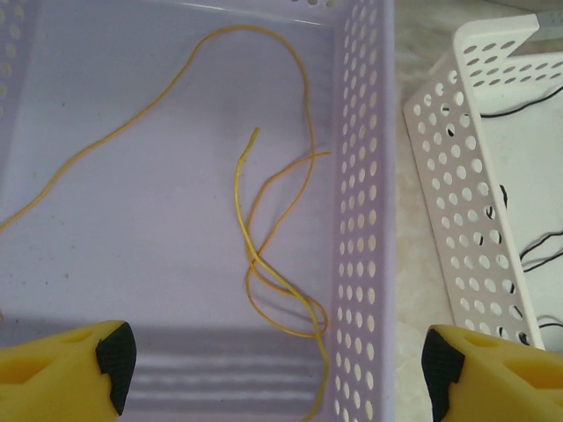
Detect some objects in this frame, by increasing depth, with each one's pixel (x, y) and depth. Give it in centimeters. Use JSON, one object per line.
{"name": "white plastic basket", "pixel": [491, 187], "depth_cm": 19.8}
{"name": "purple plastic basket", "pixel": [143, 231], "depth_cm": 24.2}

